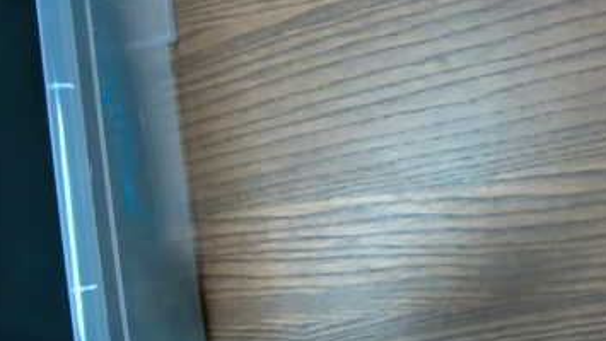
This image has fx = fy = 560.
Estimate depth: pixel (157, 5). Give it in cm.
37.1 centimetres
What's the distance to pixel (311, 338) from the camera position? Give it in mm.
333 millimetres
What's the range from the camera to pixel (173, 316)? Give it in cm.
29.8 centimetres
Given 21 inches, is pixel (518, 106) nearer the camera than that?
Yes
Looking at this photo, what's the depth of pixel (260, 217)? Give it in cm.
34.7 centimetres
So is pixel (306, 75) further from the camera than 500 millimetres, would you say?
No
